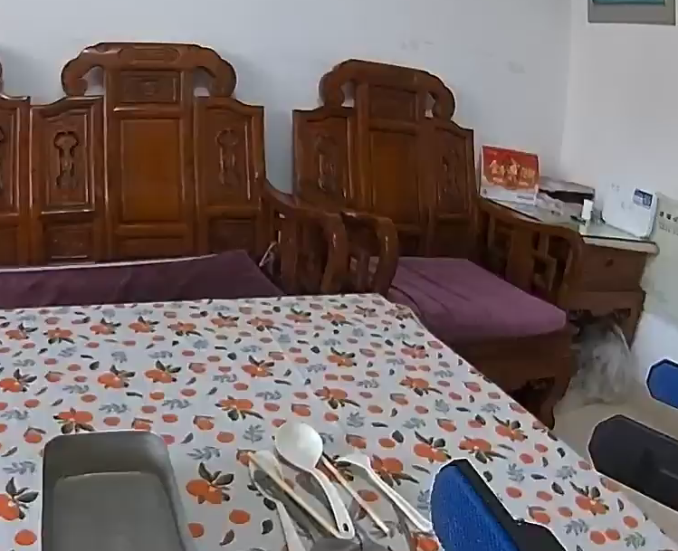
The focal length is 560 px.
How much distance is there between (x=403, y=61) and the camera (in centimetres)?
189.2

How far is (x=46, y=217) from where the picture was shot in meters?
1.424

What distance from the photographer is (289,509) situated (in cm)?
52.4

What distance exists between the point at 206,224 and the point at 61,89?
616 millimetres

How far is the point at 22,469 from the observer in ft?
1.619

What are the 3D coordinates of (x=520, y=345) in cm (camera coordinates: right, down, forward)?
(49.7, 17.8, 145.0)

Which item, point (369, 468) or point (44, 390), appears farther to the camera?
point (44, 390)

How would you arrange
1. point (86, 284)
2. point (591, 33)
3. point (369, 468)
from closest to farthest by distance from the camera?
point (369, 468) → point (86, 284) → point (591, 33)

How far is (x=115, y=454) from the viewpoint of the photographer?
516 millimetres

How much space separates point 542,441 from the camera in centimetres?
71.1

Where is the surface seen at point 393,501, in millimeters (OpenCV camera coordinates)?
(66, 237, 559)

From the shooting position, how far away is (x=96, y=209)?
1.487m

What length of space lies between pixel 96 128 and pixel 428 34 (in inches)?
47.75

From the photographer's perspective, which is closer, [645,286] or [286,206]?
[286,206]

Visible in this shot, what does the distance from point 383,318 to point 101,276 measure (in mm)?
777

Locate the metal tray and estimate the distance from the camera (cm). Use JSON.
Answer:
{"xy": [116, 524], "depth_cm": 45.3}

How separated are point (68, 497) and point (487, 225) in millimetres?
1723

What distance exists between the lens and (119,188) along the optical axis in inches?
59.75
